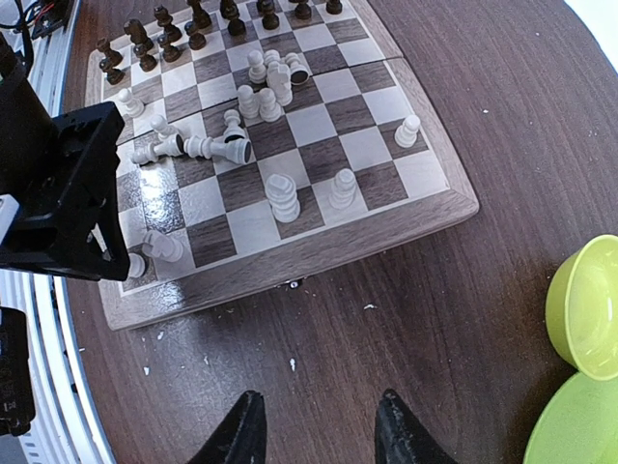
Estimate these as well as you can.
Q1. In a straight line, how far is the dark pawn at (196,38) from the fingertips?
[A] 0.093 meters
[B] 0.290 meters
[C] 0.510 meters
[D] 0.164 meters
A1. B

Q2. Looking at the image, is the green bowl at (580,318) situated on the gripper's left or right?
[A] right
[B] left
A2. A

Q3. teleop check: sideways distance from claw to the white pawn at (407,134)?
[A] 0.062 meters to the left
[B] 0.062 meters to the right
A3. B

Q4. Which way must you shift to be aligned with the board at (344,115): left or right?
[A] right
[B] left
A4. A

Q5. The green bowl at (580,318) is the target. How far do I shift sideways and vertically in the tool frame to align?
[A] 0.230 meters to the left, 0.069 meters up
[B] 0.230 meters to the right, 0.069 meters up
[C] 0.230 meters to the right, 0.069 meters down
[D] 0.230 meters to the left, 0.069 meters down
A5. C

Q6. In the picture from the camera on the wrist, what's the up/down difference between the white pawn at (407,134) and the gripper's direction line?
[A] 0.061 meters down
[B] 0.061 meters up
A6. B

